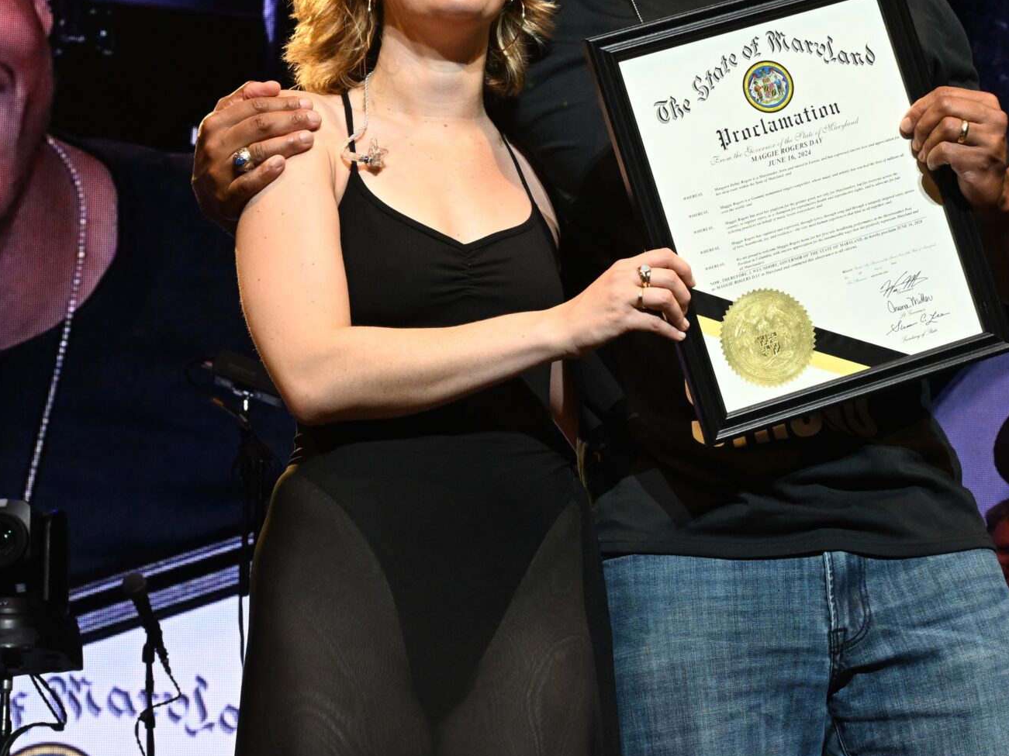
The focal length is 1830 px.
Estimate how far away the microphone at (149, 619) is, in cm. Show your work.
Edges: (136, 572), (170, 680)
Actual size across the view ≈ 24.7 cm
Size in the image = √((170 - 136)² + (680 - 572)²) = 113 px
Distance from the camera = focal length × actual size / size in the image = 1830 × 24.7 / 113 = 400.0 cm
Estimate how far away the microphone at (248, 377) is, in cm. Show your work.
Edges: (205, 366), (277, 387)
Actual size across the view ≈ 16.1 cm
Size in the image = √((277 - 205)² + (387 - 366)²) = 75 px
Distance from the camera = focal length × actual size / size in the image = 1830 × 16.1 / 75 = 392.8 cm
